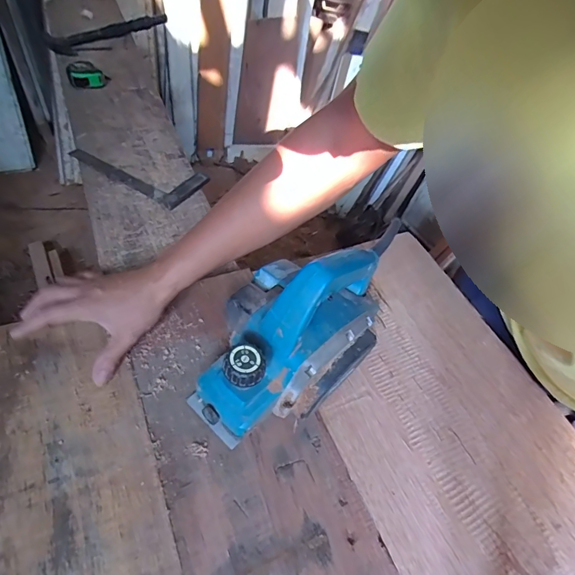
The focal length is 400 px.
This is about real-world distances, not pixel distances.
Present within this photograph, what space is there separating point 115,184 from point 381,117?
521 mm

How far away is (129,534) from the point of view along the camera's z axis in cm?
34.7

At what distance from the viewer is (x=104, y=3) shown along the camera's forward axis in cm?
116.0

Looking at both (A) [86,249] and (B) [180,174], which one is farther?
(A) [86,249]

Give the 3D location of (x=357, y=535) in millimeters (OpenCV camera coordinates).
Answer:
(67, 244, 387)

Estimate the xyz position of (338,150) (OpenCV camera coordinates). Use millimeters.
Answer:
(47, -133, 411)

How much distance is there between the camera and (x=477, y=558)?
39.5 cm

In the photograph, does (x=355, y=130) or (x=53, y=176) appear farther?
(x=53, y=176)

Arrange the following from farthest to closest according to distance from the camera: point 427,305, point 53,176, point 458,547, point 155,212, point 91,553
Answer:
point 53,176, point 155,212, point 427,305, point 458,547, point 91,553

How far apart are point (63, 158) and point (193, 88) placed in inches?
25.60

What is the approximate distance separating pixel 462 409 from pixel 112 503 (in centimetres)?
40.5

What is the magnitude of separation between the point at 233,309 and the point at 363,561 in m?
0.28

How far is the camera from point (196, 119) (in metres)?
1.86

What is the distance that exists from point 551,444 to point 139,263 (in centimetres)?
58.2

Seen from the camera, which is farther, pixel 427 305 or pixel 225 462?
pixel 427 305

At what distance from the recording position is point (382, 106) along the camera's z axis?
1.074ft

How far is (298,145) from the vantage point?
42.0 cm

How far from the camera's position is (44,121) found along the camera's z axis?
64.12 inches

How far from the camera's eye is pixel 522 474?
0.46m

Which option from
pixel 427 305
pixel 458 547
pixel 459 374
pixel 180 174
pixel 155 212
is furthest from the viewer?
pixel 180 174

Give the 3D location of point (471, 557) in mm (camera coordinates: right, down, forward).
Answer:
(176, 263, 394)

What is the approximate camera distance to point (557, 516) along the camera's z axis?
1.432 ft

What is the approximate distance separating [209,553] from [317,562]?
0.10 meters
